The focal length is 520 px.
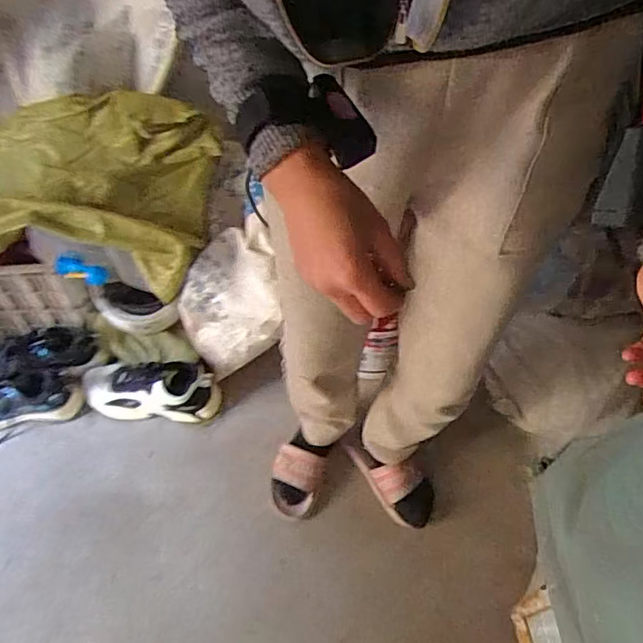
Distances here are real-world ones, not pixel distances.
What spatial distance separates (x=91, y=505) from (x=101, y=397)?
212 millimetres

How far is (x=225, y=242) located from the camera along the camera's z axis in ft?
2.905

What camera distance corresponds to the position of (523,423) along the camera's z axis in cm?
104.9

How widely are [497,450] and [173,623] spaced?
67.6cm

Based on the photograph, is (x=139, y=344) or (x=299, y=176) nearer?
(x=299, y=176)

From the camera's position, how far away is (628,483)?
35.8 cm

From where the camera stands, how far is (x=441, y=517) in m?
0.981

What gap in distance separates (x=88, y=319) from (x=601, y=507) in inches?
41.12

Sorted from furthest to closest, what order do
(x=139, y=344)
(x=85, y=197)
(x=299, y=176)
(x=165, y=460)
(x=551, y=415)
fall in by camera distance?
1. (x=139, y=344)
2. (x=165, y=460)
3. (x=551, y=415)
4. (x=85, y=197)
5. (x=299, y=176)

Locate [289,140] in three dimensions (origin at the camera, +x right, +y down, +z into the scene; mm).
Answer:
(-21, -122, 348)

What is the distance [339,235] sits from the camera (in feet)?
1.135

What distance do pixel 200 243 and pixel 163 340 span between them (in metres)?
0.343

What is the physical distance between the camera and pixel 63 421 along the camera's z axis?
1.097m

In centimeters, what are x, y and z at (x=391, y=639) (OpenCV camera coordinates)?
(11.6, 52.8, 85.8)

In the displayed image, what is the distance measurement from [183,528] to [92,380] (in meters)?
0.371

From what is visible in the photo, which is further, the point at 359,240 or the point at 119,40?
the point at 119,40

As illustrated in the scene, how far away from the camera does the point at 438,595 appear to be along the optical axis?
0.904 m

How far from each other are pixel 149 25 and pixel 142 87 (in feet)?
0.369

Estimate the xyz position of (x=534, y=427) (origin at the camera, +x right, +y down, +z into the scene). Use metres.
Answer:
(0.409, 0.204, 0.995)

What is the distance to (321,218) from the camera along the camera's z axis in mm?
349

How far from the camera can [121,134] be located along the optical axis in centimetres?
99.1

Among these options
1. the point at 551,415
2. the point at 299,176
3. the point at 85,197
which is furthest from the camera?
the point at 551,415
